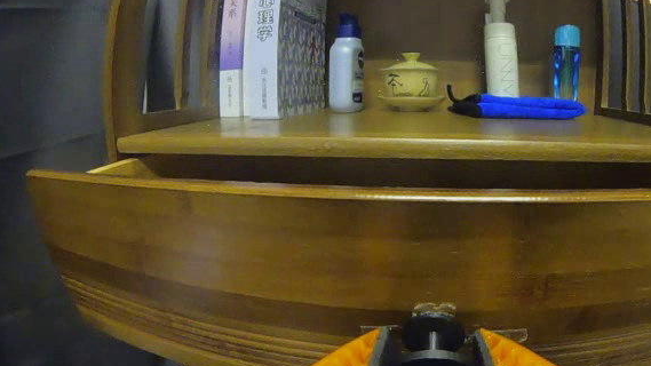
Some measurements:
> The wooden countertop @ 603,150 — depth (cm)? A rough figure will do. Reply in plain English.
Somewhere near 19 cm.
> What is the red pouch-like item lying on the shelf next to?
The pouch-like item is actually bright blue, not red, and it lies between the lidded cup and the bottles on the right.
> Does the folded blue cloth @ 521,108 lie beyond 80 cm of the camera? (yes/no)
No.
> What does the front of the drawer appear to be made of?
Wood or bamboo
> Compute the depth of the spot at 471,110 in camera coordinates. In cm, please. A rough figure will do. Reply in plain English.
Depth: 37 cm.
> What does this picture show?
A gripper with orange fingers is at the front of a partly open wooden drawer, below a shelf holding books, bottles, a lidded cup and a blue item.
